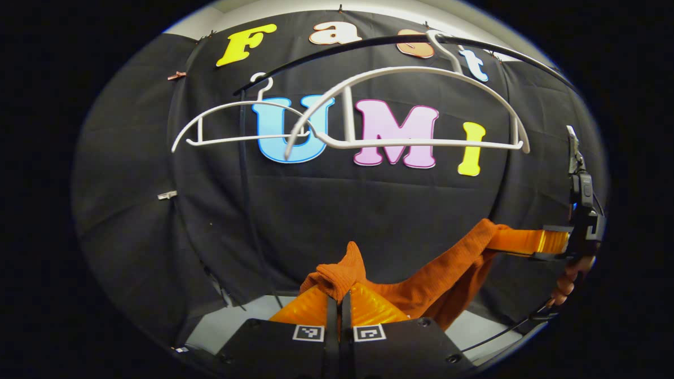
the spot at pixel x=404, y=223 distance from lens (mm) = 747
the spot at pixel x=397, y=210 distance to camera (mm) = 727
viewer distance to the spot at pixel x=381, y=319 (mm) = 74
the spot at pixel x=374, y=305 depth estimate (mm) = 91
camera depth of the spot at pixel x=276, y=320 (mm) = 70
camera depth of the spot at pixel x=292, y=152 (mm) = 658
